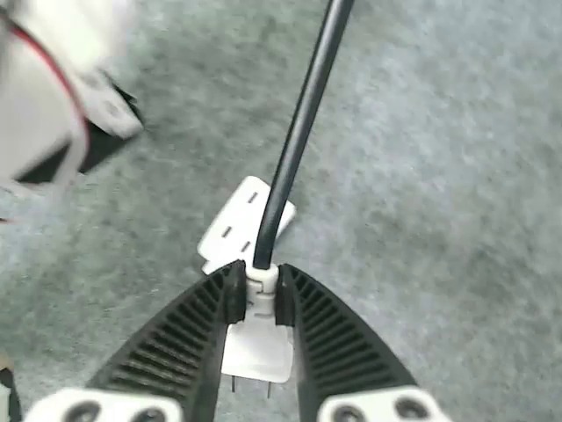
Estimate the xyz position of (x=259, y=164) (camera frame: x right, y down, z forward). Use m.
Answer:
(-0.017, -0.026, 0.219)

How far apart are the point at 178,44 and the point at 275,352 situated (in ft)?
0.565

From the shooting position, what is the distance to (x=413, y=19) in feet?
0.713

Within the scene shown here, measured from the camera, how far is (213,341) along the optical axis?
0.312ft

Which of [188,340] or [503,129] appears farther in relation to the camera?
[503,129]

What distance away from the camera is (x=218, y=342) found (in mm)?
98

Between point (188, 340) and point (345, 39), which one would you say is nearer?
point (188, 340)

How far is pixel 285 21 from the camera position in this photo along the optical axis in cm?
21.8

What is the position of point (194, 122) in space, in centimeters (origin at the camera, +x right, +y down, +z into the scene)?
(-5.3, -4.9, 21.9)

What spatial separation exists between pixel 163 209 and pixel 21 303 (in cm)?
9.5

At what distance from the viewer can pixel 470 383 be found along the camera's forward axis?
0.721 feet

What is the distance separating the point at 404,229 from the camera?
219 mm

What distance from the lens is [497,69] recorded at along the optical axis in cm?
21.7

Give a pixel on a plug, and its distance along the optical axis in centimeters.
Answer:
(256, 348), 13.2 centimeters

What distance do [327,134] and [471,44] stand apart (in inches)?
3.63

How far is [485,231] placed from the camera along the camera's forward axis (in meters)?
0.218

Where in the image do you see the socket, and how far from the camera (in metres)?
(245, 223), 0.199 metres

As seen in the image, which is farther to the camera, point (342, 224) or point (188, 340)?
point (342, 224)

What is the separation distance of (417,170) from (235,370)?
14.4 cm
